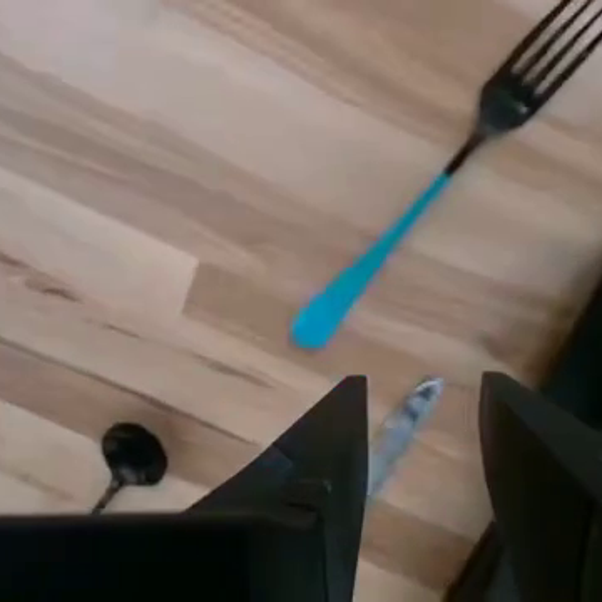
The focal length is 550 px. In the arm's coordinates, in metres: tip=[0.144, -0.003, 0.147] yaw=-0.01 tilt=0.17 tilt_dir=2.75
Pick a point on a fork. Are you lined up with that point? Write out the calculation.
Fork: at (408, 226)
Going straight down, the gripper lands at: (442, 245)
Offset right in the image ~ -0.016 m
Offset up in the image ~ 0.009 m
Image right, in the arm's axes = (cos(yaw), sin(yaw)) = (cos(-0.01), sin(-0.01)) = (1.000, -0.010)
Image up, in the arm's axes = (-sin(yaw), cos(yaw)) = (0.010, 1.000)
Move = offset right * image right + offset up * image up = -0.016 * (1.000, -0.010) + 0.009 * (0.010, 1.000) = (-0.016, 0.009) m
New position = tip + move = (0.144, -0.003) + (-0.016, 0.009) = (0.128, 0.006) m
Length of the move = sqrt((-0.016)**2 + 0.009**2) = 0.018 m
Lined up (within 0.02 m)? 0.018 < 0.02, so yes
